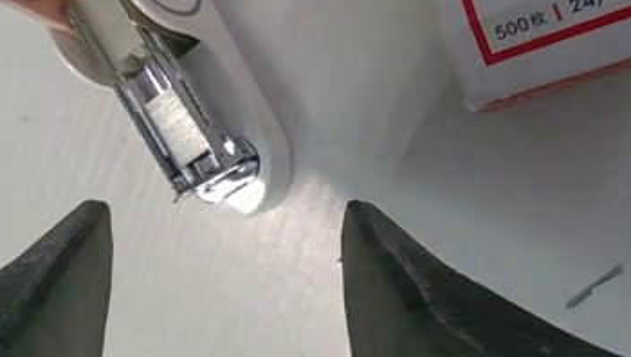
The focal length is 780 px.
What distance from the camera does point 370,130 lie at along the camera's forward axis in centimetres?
16.0

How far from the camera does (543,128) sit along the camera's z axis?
143mm

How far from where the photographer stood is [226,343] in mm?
189

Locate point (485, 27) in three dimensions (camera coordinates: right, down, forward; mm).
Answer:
(27, -25, 128)

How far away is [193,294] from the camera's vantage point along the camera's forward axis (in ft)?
0.628

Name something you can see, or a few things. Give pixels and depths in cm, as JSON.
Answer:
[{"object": "stapler", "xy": [96, 0], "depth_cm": 16.2}]

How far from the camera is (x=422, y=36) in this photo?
0.494ft

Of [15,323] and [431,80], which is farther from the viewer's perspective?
[431,80]

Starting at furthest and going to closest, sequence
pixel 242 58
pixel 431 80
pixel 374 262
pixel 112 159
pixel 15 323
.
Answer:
1. pixel 112 159
2. pixel 242 58
3. pixel 431 80
4. pixel 374 262
5. pixel 15 323

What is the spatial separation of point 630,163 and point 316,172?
0.061m

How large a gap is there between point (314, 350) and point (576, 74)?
85 mm

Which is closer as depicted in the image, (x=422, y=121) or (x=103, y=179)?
(x=422, y=121)

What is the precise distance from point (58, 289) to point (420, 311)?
4.6 centimetres

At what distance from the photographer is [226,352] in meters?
0.189

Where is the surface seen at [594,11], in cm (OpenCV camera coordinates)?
(4.2, -2.5, 12.1)

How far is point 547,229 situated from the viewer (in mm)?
146

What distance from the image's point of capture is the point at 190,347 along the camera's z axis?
19.5cm

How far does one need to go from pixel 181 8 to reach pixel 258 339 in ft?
0.257
